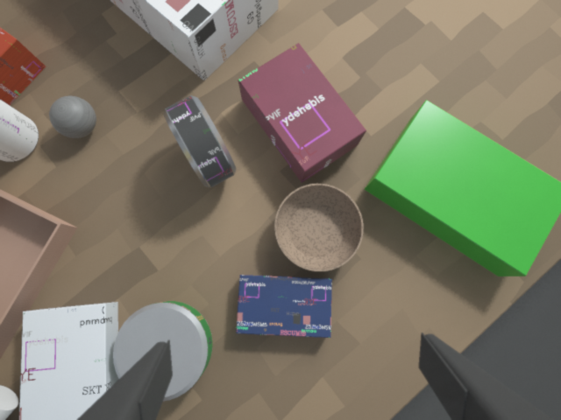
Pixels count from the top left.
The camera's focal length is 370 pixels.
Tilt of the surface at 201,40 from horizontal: 90 deg
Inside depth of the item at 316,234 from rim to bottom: 2.5 cm
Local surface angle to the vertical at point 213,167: 31 deg
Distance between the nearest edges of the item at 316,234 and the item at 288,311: 0.8 cm
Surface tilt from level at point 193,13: 0 deg
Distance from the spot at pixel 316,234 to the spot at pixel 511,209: 18.6 cm
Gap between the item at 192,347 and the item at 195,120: 11.4 cm
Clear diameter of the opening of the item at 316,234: 8.2 cm
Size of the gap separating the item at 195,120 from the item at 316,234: 5.4 cm
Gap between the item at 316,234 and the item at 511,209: 2.6 cm
